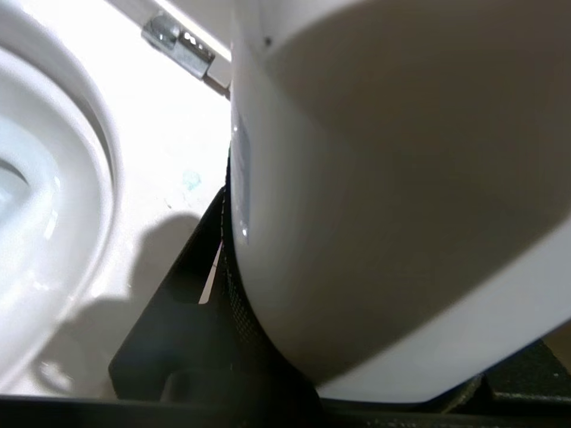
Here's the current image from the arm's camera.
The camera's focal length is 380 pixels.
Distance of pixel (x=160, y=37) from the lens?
302mm
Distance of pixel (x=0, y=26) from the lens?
270mm
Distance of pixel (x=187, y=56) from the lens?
309mm
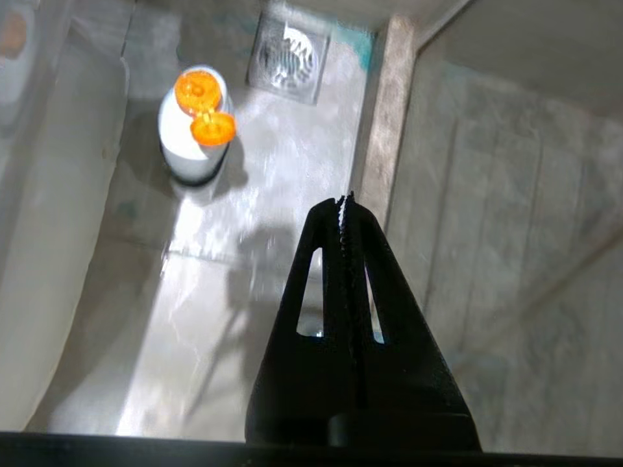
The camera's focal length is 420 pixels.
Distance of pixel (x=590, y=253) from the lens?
702mm
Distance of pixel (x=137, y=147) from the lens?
550mm
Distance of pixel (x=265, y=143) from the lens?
596mm
